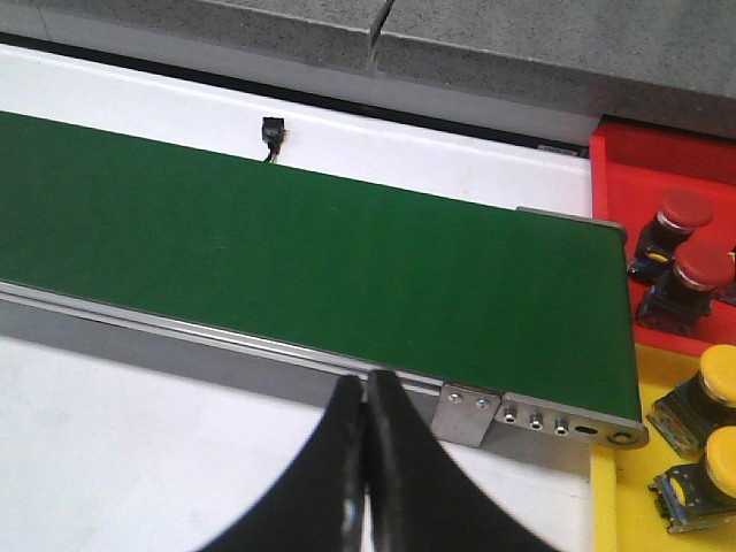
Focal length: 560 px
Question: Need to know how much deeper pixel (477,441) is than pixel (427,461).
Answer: Roughly 11.0 in farther from the camera.

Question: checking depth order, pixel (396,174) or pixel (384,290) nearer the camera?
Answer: That's pixel (384,290).

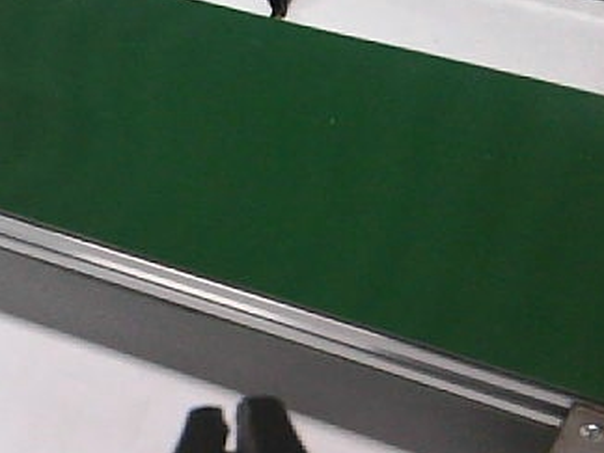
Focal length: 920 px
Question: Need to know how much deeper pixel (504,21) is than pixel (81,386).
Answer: Roughly 6.5 in farther from the camera.

